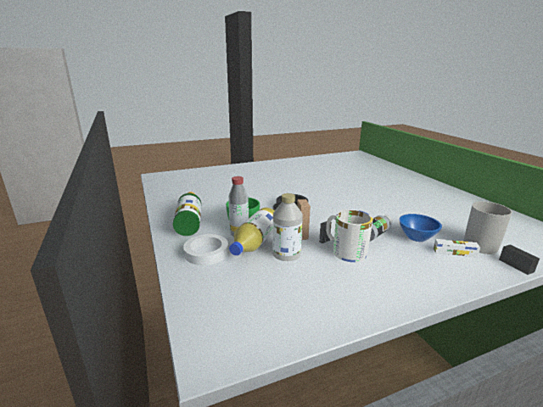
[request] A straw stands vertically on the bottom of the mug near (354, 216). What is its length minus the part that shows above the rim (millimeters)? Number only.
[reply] 94
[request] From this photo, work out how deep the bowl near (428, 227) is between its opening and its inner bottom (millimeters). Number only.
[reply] 44
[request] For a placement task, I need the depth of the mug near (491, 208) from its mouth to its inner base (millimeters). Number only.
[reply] 100
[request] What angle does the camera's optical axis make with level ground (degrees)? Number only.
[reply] 24
